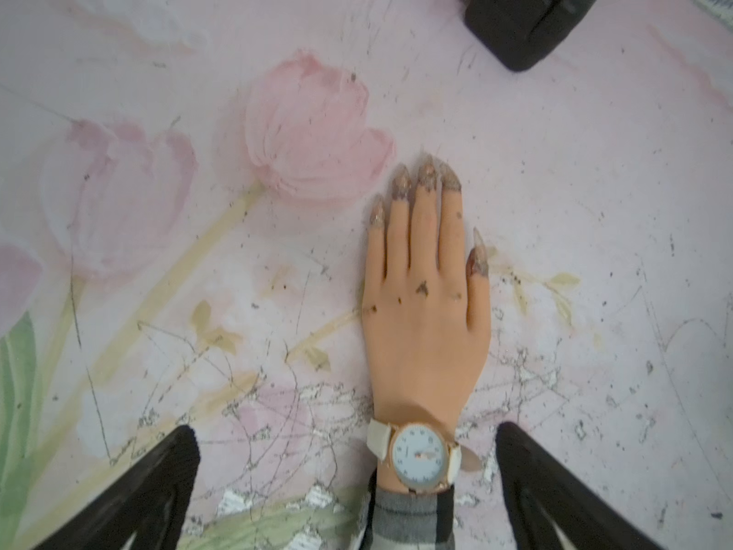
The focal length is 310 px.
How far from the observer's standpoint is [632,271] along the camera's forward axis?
0.29 m

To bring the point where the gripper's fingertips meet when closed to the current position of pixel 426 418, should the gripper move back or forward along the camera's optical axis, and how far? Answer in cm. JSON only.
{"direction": "forward", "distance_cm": 9.8}

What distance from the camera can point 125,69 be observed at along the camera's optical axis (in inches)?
7.54

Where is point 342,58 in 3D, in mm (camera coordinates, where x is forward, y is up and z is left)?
(233, 155, 19)

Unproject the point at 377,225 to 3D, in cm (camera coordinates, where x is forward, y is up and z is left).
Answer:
(22.0, 3.3, -0.7)

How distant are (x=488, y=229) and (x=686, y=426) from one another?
235mm

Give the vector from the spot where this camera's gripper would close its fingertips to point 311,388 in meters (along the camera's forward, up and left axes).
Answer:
(0.109, -0.022, 0.031)

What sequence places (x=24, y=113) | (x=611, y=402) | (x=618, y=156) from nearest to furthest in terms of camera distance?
(x=24, y=113) < (x=611, y=402) < (x=618, y=156)

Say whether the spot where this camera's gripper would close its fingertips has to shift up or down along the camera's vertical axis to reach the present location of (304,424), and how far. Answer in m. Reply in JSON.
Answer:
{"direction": "down", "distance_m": 0.043}

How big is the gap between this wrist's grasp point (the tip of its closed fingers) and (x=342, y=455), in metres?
0.13

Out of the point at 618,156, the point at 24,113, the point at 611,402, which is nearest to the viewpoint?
the point at 24,113

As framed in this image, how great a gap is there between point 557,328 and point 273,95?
277 millimetres

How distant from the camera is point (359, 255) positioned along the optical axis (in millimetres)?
222

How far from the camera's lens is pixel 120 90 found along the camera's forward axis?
0.19m

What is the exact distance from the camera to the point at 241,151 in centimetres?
20.6

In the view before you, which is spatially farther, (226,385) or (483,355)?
(483,355)

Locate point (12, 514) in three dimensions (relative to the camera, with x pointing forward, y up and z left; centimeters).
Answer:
(15.7, -12.2, 19.3)

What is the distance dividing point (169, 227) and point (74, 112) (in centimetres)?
9.0

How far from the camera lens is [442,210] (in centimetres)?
22.4

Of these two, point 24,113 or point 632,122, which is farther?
point 632,122

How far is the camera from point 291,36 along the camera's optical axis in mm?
224

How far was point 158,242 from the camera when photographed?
0.19 metres

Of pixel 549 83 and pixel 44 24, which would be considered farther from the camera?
pixel 549 83

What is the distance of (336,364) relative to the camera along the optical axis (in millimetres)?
211

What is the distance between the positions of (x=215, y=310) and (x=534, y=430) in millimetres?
247

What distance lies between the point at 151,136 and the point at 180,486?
199 mm

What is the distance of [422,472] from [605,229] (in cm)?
24.9
